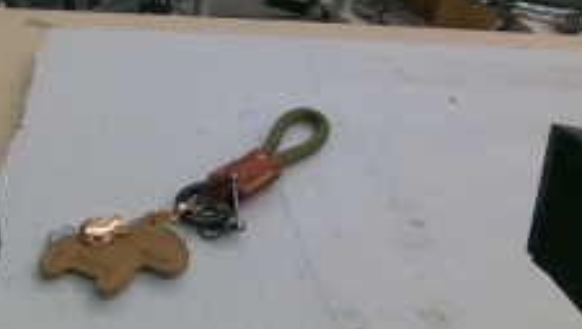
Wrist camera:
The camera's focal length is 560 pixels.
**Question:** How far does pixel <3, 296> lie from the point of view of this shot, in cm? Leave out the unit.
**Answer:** 20

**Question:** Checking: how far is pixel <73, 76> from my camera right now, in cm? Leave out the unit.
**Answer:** 34

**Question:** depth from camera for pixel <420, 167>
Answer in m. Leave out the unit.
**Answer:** 0.32

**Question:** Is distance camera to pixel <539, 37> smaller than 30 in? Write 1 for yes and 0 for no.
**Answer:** 1

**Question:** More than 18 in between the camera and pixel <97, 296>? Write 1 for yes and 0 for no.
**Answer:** 0

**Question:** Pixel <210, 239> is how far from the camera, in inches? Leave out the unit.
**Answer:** 10

